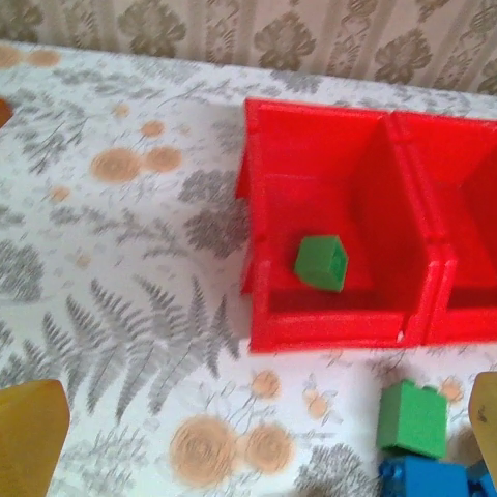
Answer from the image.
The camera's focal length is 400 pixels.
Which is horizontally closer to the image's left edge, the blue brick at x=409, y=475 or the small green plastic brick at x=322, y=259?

The small green plastic brick.

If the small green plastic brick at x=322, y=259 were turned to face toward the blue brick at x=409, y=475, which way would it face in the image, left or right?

Right.

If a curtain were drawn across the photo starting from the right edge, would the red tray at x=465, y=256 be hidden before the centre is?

Yes.

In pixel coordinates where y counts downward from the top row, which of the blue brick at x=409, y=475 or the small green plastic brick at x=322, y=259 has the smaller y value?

The small green plastic brick.

